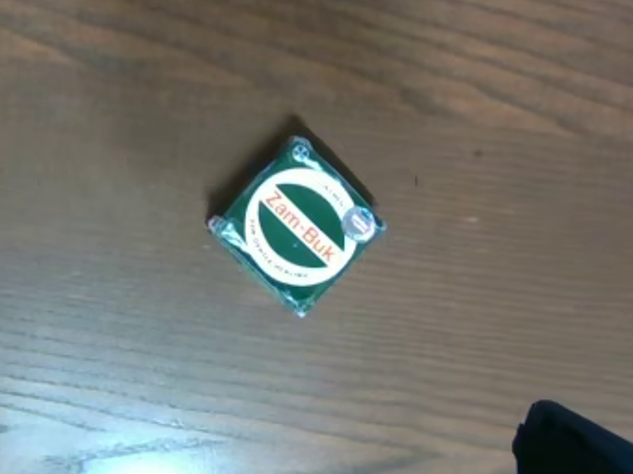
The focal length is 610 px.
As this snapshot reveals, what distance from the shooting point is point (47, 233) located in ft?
0.924

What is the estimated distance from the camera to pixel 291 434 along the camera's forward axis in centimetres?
31.9

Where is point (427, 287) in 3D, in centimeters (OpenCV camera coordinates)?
(5.7, 2.7, 33.7)

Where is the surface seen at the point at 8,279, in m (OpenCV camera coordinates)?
(-0.150, 0.021, 0.277)

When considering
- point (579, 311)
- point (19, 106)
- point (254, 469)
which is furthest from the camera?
point (579, 311)

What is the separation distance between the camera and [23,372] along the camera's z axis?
280 mm

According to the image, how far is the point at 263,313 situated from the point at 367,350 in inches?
2.35

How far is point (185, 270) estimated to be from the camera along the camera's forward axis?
30.1 centimetres

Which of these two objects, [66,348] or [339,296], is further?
[339,296]

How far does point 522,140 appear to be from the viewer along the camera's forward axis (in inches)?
13.79

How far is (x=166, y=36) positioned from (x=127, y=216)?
0.093m

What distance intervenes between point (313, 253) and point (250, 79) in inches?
3.77

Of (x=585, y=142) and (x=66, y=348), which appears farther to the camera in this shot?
(x=585, y=142)

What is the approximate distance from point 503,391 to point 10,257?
0.271 metres

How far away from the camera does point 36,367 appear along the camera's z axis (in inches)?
11.09

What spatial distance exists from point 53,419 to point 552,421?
0.261 metres

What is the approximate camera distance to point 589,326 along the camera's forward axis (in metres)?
0.364

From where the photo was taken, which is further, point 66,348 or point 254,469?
point 254,469

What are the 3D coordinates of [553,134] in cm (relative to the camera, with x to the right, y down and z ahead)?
(12.9, -5.7, 35.5)

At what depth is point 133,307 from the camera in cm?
29.4

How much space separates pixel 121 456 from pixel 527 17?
1.046 ft

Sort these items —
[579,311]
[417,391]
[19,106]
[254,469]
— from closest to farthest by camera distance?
[19,106] → [254,469] → [417,391] → [579,311]

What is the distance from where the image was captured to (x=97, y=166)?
288mm
